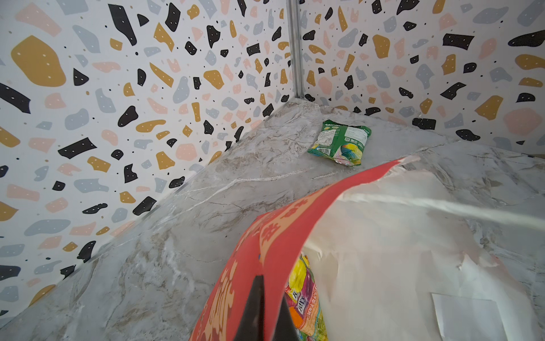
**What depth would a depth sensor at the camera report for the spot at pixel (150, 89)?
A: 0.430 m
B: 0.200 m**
A

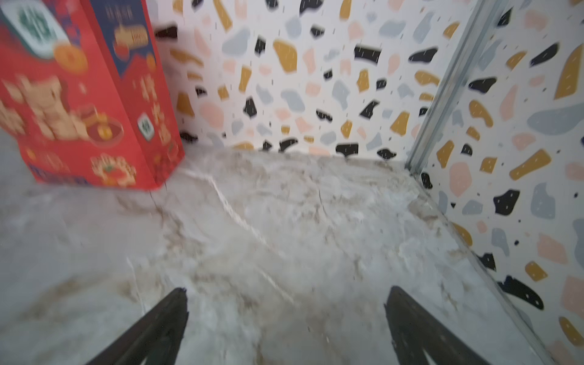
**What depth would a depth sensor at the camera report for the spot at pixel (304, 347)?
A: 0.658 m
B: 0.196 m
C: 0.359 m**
B

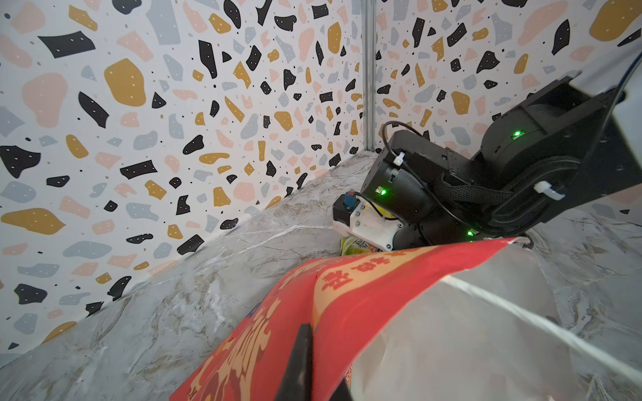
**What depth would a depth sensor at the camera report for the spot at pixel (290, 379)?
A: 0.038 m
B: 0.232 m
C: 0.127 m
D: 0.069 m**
D

